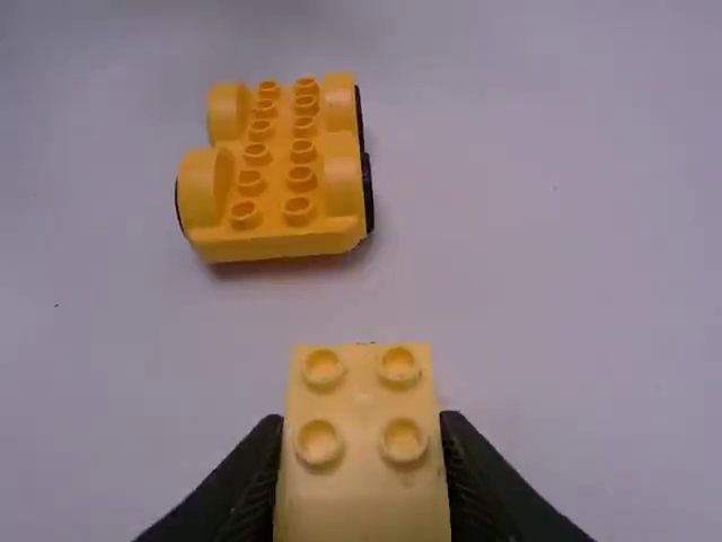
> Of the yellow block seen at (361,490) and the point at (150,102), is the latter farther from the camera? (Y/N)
Y
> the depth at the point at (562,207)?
16.0 cm or so.
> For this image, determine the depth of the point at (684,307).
Depth: 12.8 cm.
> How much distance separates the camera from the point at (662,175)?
Around 16.8 cm.
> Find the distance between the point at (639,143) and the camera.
It's 18.3 cm away.
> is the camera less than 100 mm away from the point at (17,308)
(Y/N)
N
